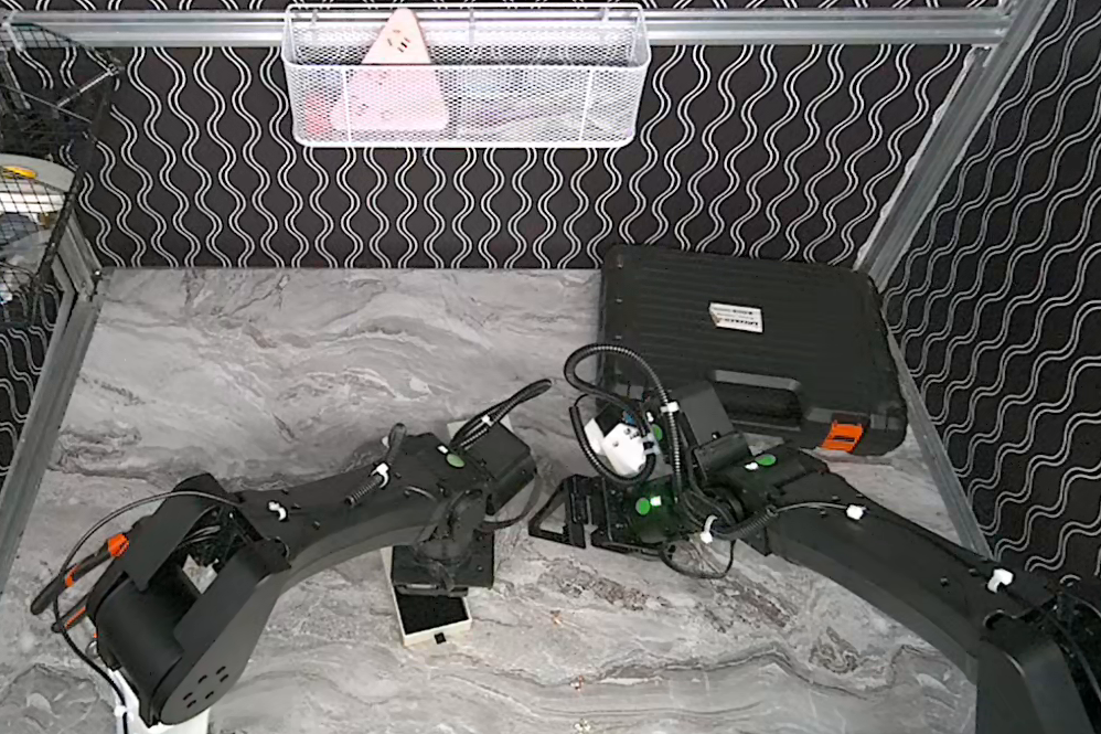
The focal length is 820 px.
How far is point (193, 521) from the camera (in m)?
0.502
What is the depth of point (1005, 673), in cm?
43.6
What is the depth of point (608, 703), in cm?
85.4
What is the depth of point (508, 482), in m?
0.752
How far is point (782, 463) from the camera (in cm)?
64.5
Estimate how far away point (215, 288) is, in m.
1.215
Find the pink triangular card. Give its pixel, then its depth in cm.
(396, 87), 87.9 cm
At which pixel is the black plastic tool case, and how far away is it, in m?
(814, 350), 1.051 m
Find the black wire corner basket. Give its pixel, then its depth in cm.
(9, 241), 86.3 cm
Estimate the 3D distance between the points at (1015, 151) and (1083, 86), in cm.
11.2
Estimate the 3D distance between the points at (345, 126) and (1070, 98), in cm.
77.9
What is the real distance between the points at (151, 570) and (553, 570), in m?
0.545
